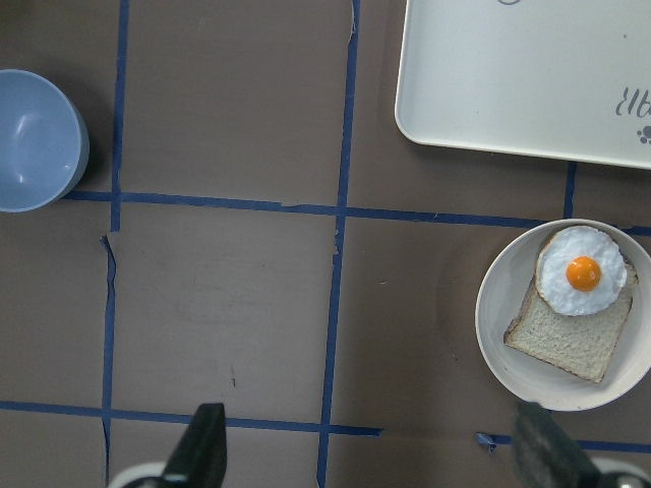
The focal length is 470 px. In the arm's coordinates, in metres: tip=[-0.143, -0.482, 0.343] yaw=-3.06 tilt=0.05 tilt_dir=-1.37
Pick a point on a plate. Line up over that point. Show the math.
Plate: pixel (530, 378)
Spot straight below the gripper: (342, 281)
Gap right in the picture ≈ 0.200 m
Gap up in the picture ≈ -0.106 m
Picture right, in the arm's axes = (cos(yaw), sin(yaw)) = (cos(-3.06), sin(-3.06)) = (-0.997, -0.082)
Picture up, in the arm's axes = (-sin(yaw), cos(yaw)) = (0.082, -0.997)
Move = gap right × picture right + gap up × picture up = 0.200 × (-0.997, -0.082) + (-0.106) × (0.082, -0.997) = (-0.208, 0.089) m
Target = tip + move = (-0.143, -0.482) + (-0.208, 0.089) = (-0.351, -0.393) m
Length of the move = √((-0.208)² + 0.089²) = 0.226 m
Already lined up (within 0.02 m)? 0.226 ≥ 0.02, so no
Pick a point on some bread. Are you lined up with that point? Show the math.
Bread: pixel (577, 345)
Spot straight below the gripper: (342, 281)
Gap right in the picture ≈ 0.244 m
Gap up in the picture ≈ -0.067 m
Picture right, in the arm's axes = (cos(yaw), sin(yaw)) = (cos(-3.06), sin(-3.06)) = (-0.997, -0.082)
Picture up, in the arm's axes = (-sin(yaw), cos(yaw)) = (0.082, -0.997)
Move = gap right × picture right + gap up × picture up = 0.244 × (-0.997, -0.082) + (-0.067) × (0.082, -0.997) = (-0.249, 0.047) m
Target = tip + move = (-0.143, -0.482) + (-0.249, 0.047) = (-0.392, -0.435) m
Length of the move = √((-0.249)² + 0.047²) = 0.253 m
Lined up (within 0.02 m)? 0.253 ≥ 0.02, so no
